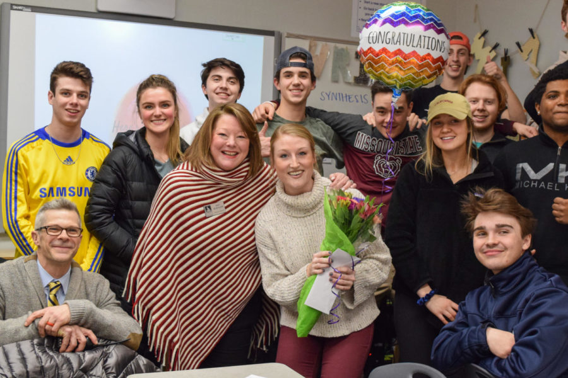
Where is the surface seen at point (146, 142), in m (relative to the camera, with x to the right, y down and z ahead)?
(-0.65, -0.22, 2.56)

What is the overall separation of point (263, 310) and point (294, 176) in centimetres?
65

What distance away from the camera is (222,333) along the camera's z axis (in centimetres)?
228

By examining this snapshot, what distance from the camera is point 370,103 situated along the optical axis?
4.25 m

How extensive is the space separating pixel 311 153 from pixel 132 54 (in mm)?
2005

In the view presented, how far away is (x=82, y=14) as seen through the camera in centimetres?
351

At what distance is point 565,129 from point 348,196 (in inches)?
40.4

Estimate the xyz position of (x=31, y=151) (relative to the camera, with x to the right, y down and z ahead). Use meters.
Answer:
(-1.16, -0.17, 2.49)

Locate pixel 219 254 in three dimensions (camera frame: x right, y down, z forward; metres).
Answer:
(-0.26, 0.27, 2.21)

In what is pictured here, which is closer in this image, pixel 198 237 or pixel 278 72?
pixel 198 237

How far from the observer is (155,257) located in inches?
85.7

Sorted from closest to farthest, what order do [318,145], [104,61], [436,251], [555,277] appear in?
[555,277], [436,251], [318,145], [104,61]

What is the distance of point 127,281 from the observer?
2.23 m

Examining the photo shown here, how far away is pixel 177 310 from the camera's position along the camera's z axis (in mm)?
2229

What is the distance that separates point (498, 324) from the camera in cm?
189

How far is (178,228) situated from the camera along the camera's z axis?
2.17 meters

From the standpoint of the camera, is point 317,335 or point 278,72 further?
point 278,72

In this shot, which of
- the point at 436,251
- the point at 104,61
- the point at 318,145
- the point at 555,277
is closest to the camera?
the point at 555,277

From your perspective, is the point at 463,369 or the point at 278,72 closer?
the point at 463,369

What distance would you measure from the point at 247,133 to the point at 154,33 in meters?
1.82

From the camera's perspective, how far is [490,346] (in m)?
1.82

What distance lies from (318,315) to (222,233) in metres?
0.51

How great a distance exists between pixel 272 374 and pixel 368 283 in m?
0.67
